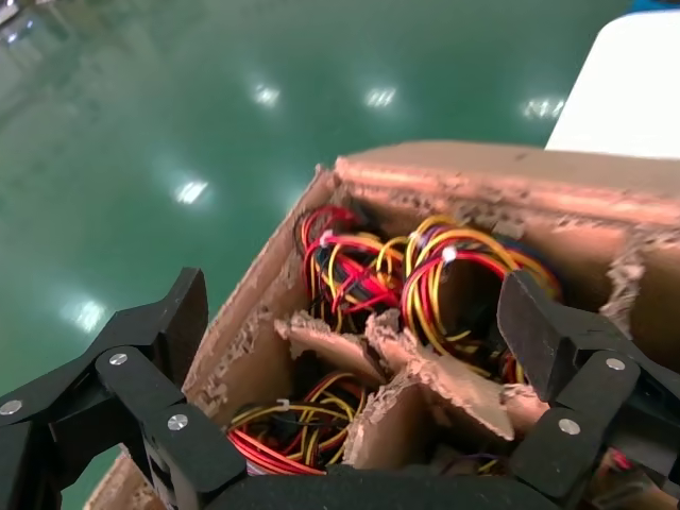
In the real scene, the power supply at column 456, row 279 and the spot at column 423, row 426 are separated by 78 millimetres, point to point.
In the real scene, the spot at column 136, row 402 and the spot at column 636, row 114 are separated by 668 millimetres, point to point.
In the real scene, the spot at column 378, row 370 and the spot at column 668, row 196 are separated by 154 millimetres, point to point.
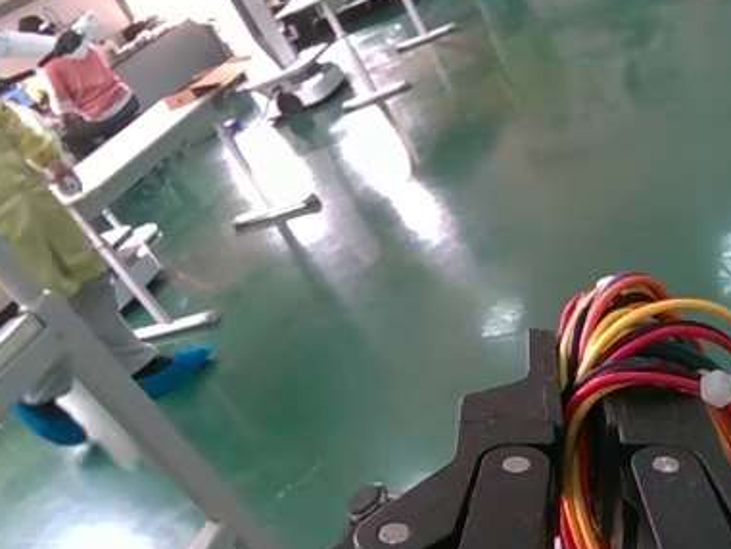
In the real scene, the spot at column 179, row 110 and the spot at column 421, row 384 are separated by 1976 millimetres, point to point.
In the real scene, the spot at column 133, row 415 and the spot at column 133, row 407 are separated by 8 millimetres, point to point.
